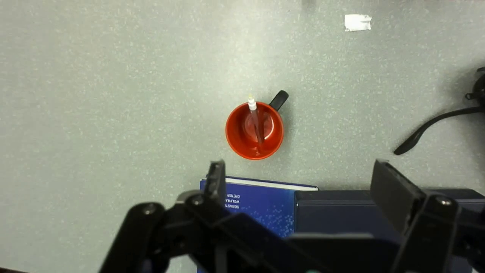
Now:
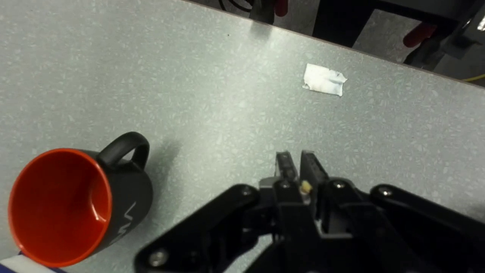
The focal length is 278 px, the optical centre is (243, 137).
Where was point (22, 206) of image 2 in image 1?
[231, 140]
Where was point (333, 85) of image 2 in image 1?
[364, 24]
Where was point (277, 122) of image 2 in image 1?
[335, 57]
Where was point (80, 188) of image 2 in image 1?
[240, 127]
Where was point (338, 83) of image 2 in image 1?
[367, 22]
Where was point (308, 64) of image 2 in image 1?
[345, 15]
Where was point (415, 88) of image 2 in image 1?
[414, 11]
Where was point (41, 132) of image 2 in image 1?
[190, 107]
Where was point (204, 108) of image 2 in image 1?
[287, 62]
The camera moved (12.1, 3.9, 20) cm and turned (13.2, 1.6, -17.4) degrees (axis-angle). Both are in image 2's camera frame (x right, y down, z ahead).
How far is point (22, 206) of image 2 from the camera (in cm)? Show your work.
Same point in image 1: (231, 140)
Lens distortion: small
Corrected for the turn = (231, 140) rotated by (-13.2, -1.6, 17.4) degrees = (213, 199)
Parallax in x = 213 - 22 = 191 px
Pixels from centre = 213 - 243 = -30 px
Depth = (focal length * move right - pixels from centre * move ahead) / parallax = (278 * 12.1 - (-30) * 20) / 191 = (3363.8 - (-600)) / 191 = 3963.8 / 191 = 20.8 cm
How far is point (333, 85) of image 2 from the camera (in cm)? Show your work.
Same point in image 1: (364, 24)
Lens distortion: small
Corrected for the turn = (364, 24) rotated by (-13.2, -1.6, 17.4) degrees = (367, 130)
Parallax in y = 130 - 85 = 45 px
Pixels from centre = 130 - 137 = -7 px
Depth = (focal length * move down - pixels from centre * move ahead) / parallax = (278 * 3.9 - (-7) * 20) / 45 = (1084.2 - (-140)) / 45 = 1224.2 / 45 = 27.2 cm
